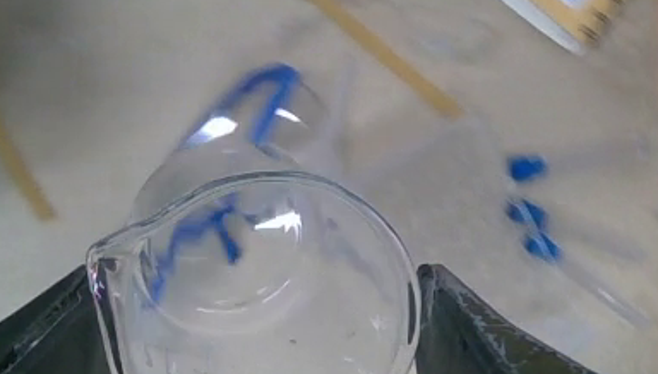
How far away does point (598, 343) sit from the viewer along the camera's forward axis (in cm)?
42.1

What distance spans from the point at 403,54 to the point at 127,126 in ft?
0.494

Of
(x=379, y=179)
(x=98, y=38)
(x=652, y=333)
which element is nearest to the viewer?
(x=98, y=38)

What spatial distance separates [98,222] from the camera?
0.365 m

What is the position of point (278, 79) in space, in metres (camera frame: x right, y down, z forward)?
(-0.027, -0.056, 0.384)

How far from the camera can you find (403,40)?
398 millimetres

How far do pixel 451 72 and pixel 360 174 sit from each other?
0.249 feet

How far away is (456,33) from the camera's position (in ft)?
1.328

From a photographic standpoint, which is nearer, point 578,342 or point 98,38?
point 98,38

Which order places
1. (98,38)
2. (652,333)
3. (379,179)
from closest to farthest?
(98,38) → (379,179) → (652,333)

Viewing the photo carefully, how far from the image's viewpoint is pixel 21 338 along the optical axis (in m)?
0.100

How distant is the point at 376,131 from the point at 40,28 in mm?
180

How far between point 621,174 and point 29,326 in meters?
0.383

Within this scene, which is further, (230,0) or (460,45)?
(460,45)

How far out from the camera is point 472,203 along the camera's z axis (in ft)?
1.324

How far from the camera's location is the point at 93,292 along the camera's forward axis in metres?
0.126

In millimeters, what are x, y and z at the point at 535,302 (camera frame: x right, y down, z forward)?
(113, 63, 411)

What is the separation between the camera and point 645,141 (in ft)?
1.403

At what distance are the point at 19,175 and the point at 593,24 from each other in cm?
31.4

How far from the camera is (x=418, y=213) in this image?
1.305 feet

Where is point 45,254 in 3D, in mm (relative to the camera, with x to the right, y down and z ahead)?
(-140, 33, 359)

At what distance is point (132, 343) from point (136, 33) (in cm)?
26.7
